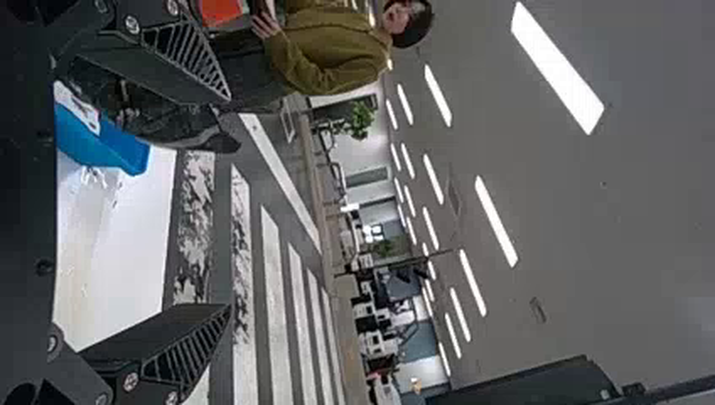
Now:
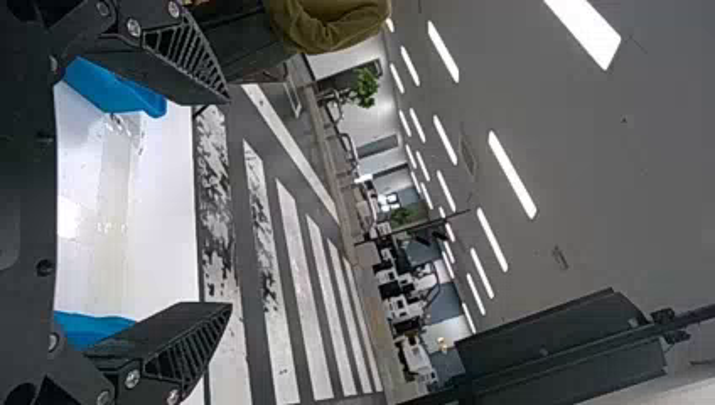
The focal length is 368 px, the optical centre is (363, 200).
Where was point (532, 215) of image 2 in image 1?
[513, 263]
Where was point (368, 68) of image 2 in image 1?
[364, 101]
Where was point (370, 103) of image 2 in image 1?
[363, 136]
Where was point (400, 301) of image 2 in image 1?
[376, 336]
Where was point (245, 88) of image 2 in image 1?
[241, 115]
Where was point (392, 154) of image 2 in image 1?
[380, 186]
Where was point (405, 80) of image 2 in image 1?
[399, 117]
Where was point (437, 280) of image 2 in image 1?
[415, 318]
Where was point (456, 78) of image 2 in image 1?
[448, 122]
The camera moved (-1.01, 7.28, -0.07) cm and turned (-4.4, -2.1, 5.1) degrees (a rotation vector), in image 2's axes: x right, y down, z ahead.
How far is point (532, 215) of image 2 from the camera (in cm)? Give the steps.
Match in image 1: (513, 263)
Lens distortion: small
With the camera's turn undone = (513, 263) rotated by (4.4, 2.1, -5.1) degrees = (531, 221)
Disparity in y = 221 − 215 = 6 px, too small to triangulate
Depth by eye ≈ 448.7 cm
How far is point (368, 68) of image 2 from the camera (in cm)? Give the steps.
Match in image 1: (364, 101)
Lens distortion: small
With the camera's turn undone = (364, 101) rotated by (4.4, 2.1, -5.1) degrees = (367, 70)
Disparity in y = 70 − 68 = 2 px, too small to triangulate
Depth by eye ≈ 836.5 cm
